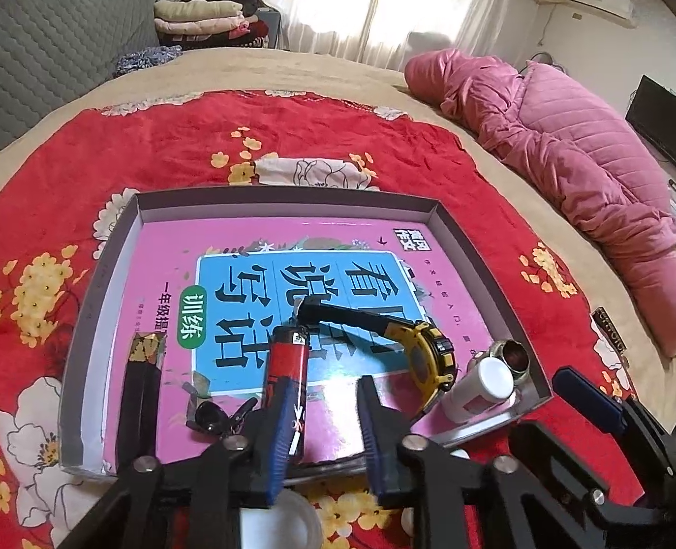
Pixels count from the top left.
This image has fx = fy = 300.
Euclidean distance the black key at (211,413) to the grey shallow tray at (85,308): 4.2 inches
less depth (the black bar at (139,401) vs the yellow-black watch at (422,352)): The black bar
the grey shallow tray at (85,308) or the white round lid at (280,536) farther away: The grey shallow tray
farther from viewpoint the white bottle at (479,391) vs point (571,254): Point (571,254)
